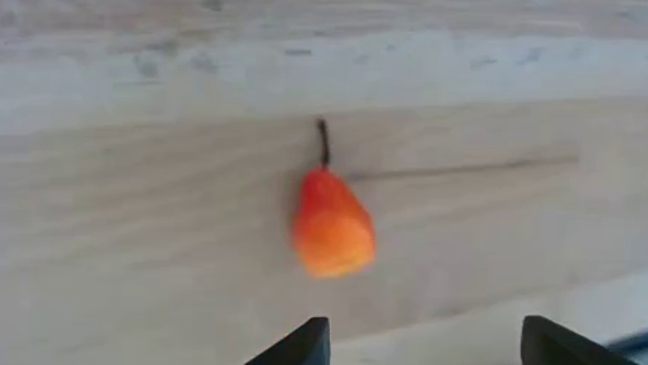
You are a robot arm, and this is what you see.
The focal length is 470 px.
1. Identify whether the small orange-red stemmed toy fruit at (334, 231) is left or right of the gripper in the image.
Left.
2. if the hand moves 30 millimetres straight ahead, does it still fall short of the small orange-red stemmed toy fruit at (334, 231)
Yes.
